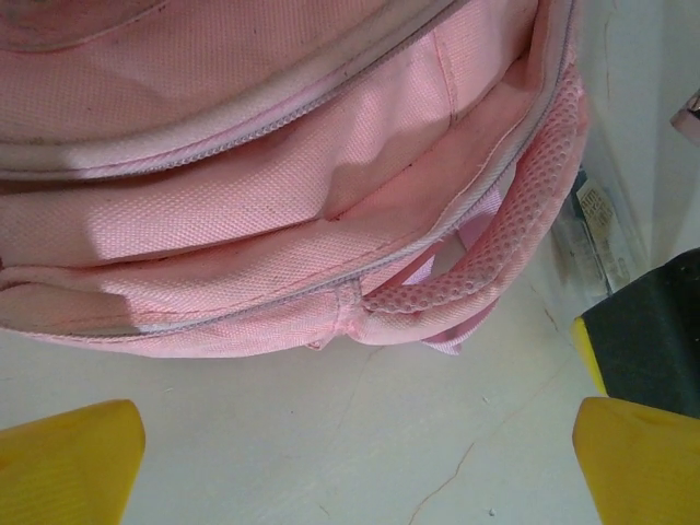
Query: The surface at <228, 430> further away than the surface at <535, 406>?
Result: Nope.
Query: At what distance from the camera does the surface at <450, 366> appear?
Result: 20.2 centimetres.
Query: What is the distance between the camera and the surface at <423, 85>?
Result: Estimated at 11.9 centimetres.
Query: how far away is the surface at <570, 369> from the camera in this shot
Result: Around 22.7 centimetres.
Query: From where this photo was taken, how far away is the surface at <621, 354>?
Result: Close to 16.8 centimetres.
